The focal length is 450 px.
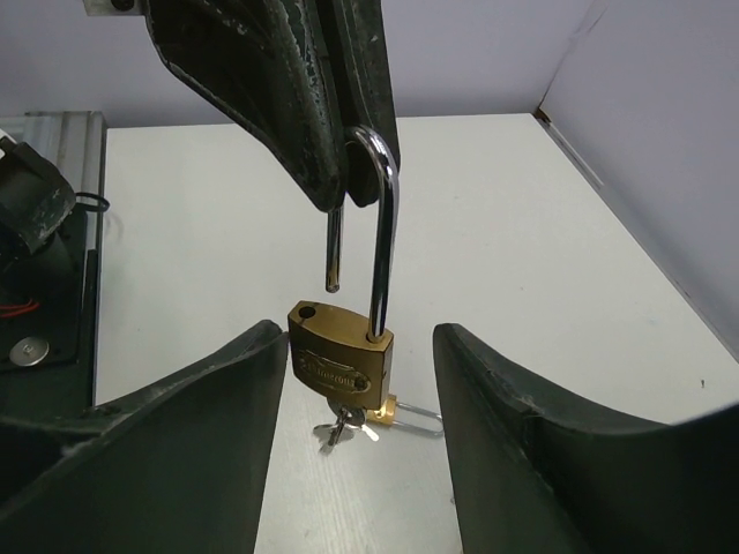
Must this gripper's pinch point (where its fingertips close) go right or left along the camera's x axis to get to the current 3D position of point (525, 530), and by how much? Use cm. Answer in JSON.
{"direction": "right", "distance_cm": 2.8}

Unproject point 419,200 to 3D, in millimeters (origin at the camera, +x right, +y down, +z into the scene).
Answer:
(73, -101, 628)

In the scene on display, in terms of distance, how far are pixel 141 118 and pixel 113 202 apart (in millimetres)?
188

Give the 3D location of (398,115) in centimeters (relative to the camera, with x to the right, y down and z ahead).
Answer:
(5.7, -27.6, 79.4)

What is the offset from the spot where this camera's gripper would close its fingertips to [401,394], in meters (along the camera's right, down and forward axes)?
(0.037, 0.100, 0.298)

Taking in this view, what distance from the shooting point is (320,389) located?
0.453 ft

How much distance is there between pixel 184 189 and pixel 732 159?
68.5 centimetres

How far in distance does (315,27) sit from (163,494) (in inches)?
3.55

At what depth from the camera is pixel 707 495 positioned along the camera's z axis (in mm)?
37

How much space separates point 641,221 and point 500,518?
2.378ft

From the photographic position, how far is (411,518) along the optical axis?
1.241 ft

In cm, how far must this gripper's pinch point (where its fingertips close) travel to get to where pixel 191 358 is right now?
33.7

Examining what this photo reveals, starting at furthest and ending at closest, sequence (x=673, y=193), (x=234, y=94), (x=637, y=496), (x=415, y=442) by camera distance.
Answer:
(x=673, y=193) → (x=415, y=442) → (x=234, y=94) → (x=637, y=496)

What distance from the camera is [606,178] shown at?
0.735 metres

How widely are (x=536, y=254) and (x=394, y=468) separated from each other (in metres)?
0.345

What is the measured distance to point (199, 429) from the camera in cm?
7.4

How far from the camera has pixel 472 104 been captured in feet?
2.684

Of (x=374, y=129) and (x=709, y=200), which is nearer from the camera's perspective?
(x=374, y=129)

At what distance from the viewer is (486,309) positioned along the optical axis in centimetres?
52.8

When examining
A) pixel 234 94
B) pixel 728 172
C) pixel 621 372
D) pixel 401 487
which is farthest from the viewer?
pixel 728 172

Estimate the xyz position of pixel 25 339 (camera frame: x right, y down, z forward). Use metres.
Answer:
(-0.311, 0.061, 0.409)

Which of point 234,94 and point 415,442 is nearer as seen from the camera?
point 234,94

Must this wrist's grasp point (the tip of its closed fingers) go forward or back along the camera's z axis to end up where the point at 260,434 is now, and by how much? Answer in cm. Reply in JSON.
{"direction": "back", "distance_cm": 3.4}

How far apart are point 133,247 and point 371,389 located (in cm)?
45.8

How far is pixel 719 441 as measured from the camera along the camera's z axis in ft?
0.118

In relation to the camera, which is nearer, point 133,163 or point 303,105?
point 303,105

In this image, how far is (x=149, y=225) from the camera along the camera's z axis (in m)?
0.524
